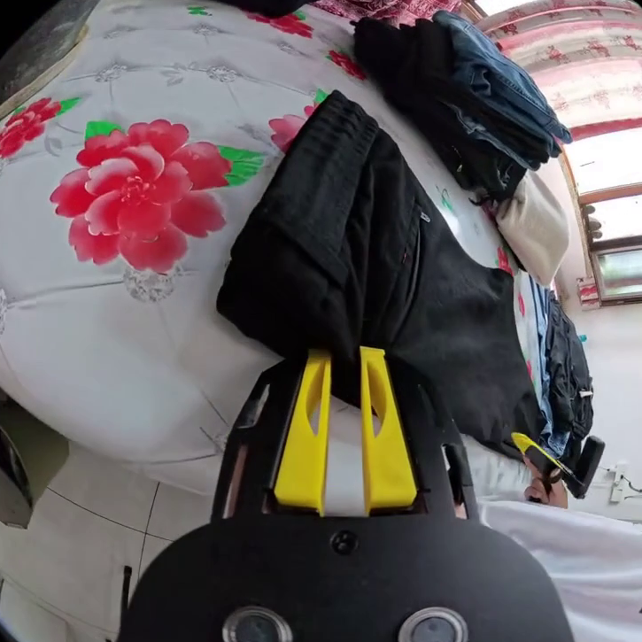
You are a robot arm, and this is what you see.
Given the cream garment at (538,223) and the spot at (460,221), return the one farther from the camera.
cream garment at (538,223)
Given the spot at (452,171) and the spot at (348,498), return the one farther from the camera.
spot at (452,171)
Given the spot at (485,165) and the spot at (128,392), return the one farther from the camera.
spot at (485,165)
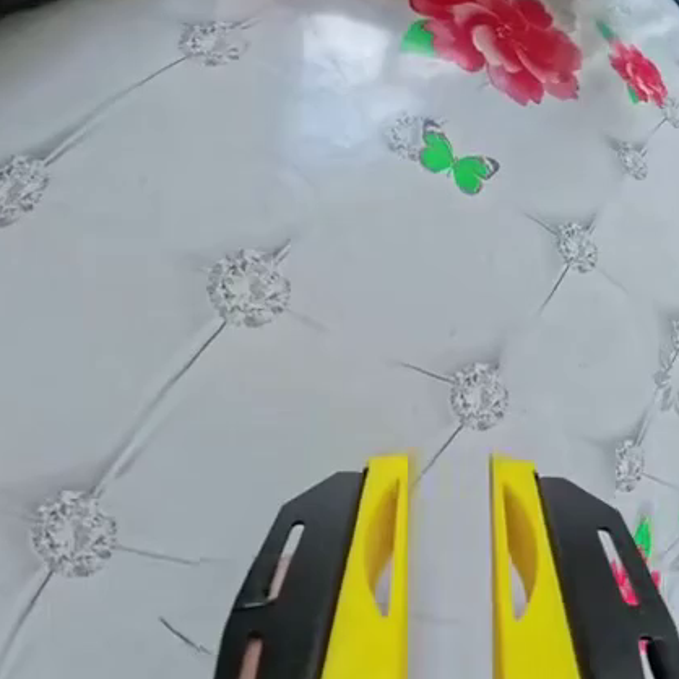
Given the floral mattress at (168,319) and the spot at (564,255), return the one farther from the camera.
spot at (564,255)
Given the spot at (372,80) and the spot at (119,439), return the one farther from the camera.
spot at (372,80)
